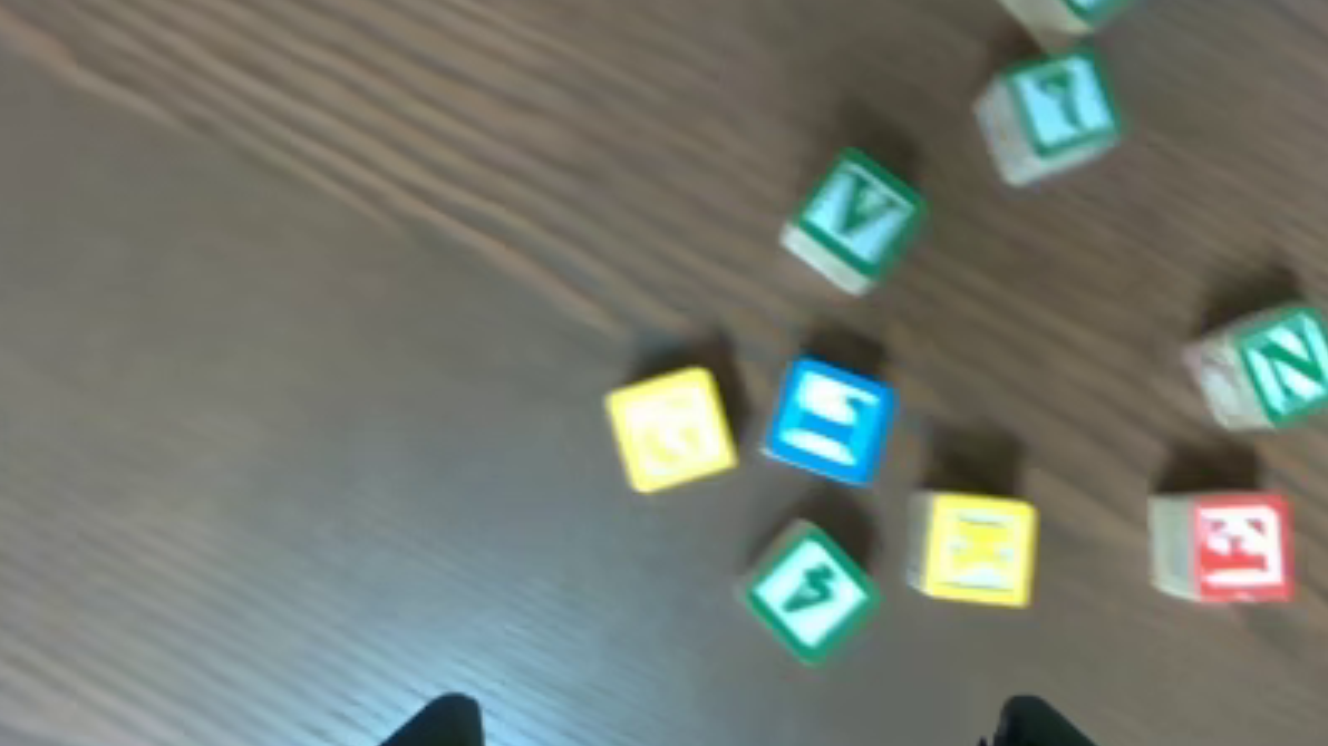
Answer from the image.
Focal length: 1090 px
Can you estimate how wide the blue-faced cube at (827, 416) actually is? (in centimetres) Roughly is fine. About 3 centimetres.
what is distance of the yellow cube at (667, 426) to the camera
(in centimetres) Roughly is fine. 32 centimetres or so.
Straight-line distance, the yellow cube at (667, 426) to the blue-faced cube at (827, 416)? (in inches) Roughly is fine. They're about 2 inches apart.
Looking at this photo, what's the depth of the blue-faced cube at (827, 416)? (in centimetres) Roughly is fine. Close to 32 centimetres.
